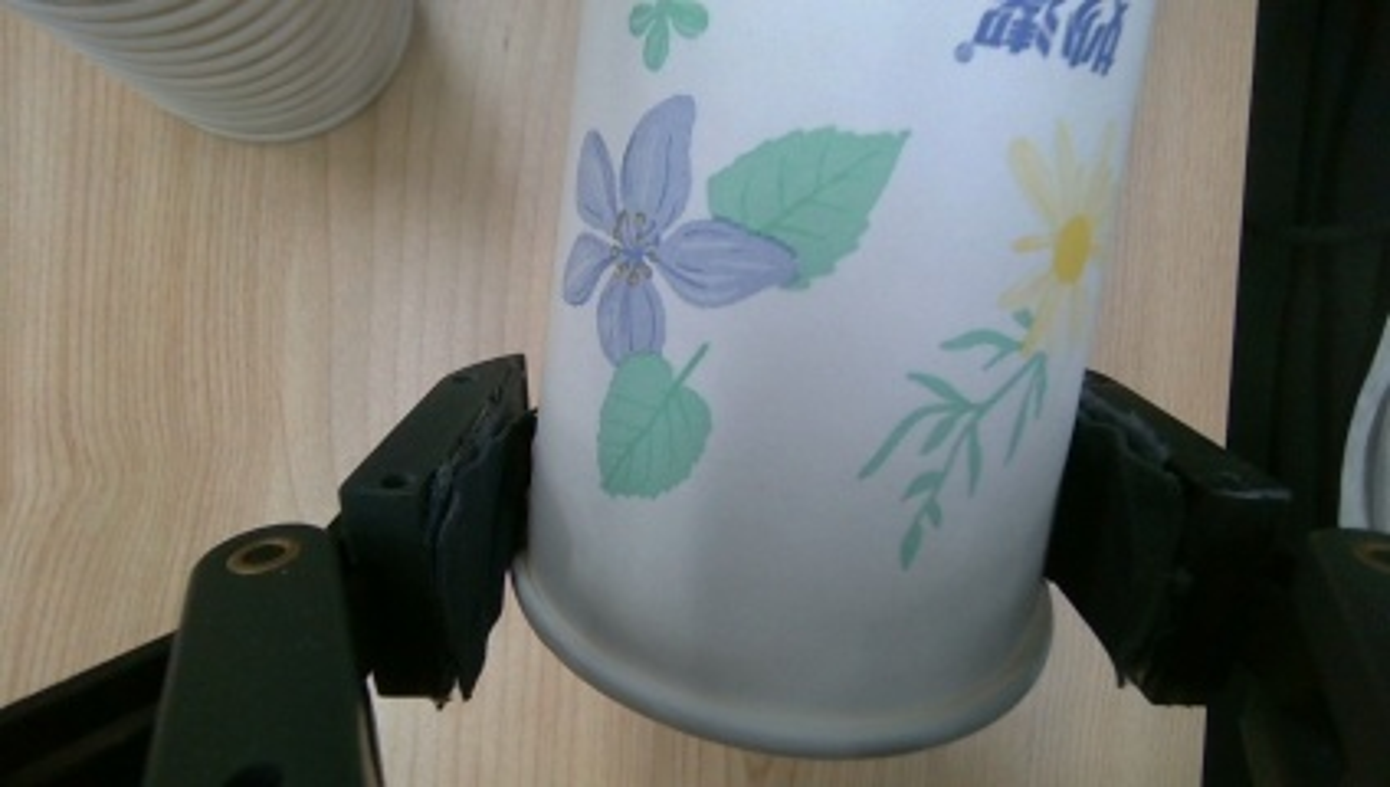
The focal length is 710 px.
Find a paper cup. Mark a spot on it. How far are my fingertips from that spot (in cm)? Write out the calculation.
Where the fingertips would meet: pixel (758, 406), depth ≈ 11.2 cm
Paper cup: pixel (847, 159), depth ≈ 4.9 cm
Forward = object depth - fingertip depth = 4.9 - 11.2 = -6.3 cm
Right of the fingertips ≈ 0.1 cm
Down from the fingertips ≈ -1.8 cm
Distance = √(forward² + right² + down²) = √((-6.3)² + 0.1² + (-1.8)²) = 6.6 cm
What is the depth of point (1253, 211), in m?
0.205
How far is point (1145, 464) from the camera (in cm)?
6.3
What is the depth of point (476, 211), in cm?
18.4
